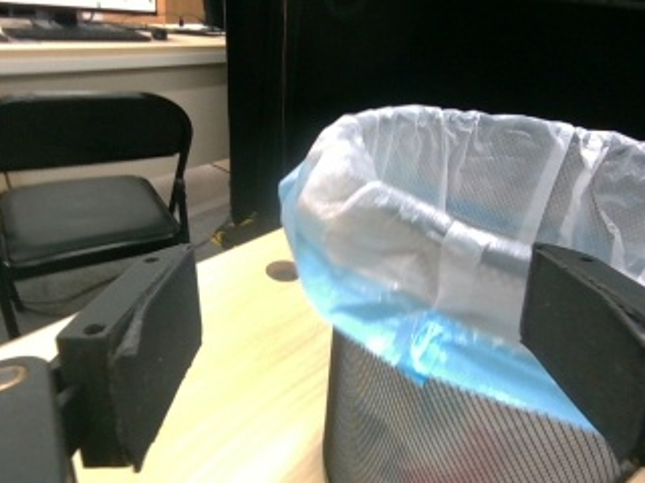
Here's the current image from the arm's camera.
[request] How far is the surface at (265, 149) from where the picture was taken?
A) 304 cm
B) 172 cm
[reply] B
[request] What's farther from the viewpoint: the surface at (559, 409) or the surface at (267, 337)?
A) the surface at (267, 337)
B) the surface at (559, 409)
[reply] A
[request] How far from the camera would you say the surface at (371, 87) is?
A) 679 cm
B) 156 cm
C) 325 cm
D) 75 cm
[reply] B
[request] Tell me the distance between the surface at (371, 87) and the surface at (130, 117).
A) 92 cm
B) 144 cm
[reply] A
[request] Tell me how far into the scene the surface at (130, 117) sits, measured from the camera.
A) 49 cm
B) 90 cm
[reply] B
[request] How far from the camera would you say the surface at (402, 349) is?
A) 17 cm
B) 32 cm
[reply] A
